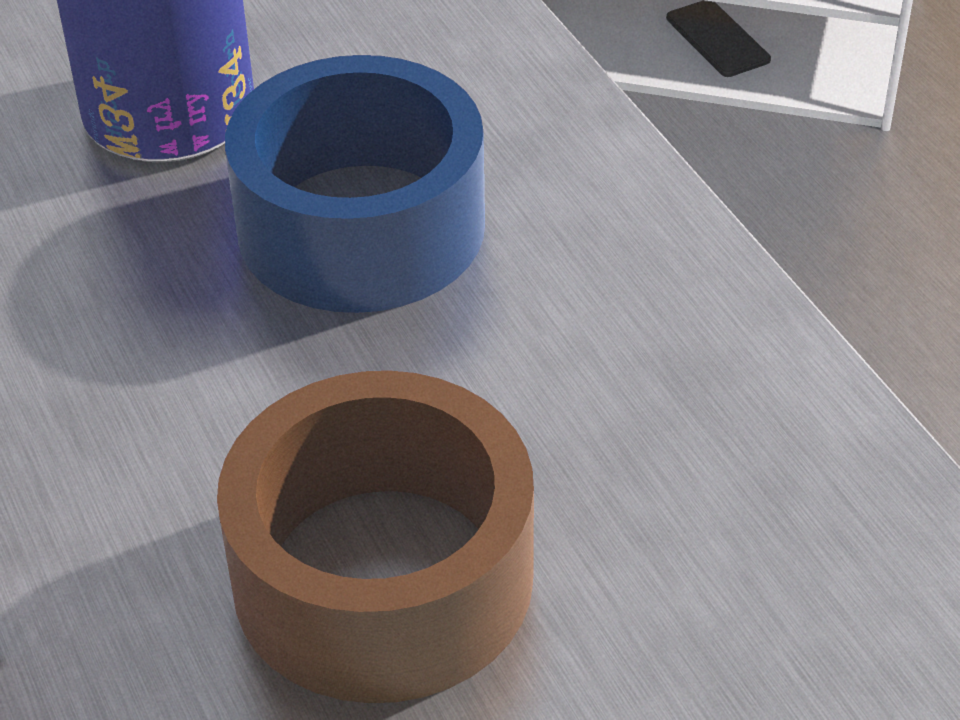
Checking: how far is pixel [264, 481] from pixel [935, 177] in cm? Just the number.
169.3
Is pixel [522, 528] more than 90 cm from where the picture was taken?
Nope
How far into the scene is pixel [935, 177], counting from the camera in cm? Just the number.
218.8
